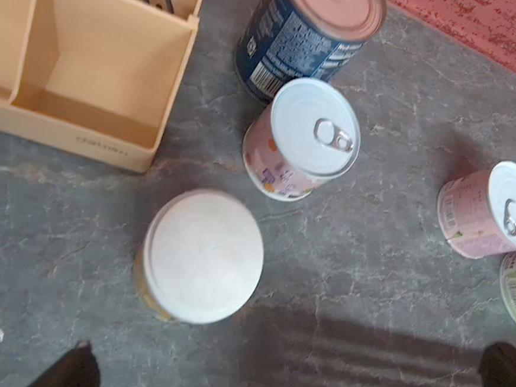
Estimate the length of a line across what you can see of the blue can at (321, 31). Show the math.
Actual size ≈ 7.8 cm
Opposite edges: (261, 0), (358, 50)
Size in the image = √((358 - 261)² + (50 - 0)²) = 109 px
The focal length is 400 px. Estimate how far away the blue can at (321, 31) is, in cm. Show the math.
Depth = focal length × actual size / size in the image = 400 × 7.8 / 109 = 28.6 cm
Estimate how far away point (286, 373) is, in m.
0.284
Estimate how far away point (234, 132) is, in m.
0.335
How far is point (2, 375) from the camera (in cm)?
22.0
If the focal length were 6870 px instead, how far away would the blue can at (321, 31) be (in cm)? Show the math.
Depth = focal length × actual size / size in the image = 6870 × 7.8 / 109 = 491.6 cm
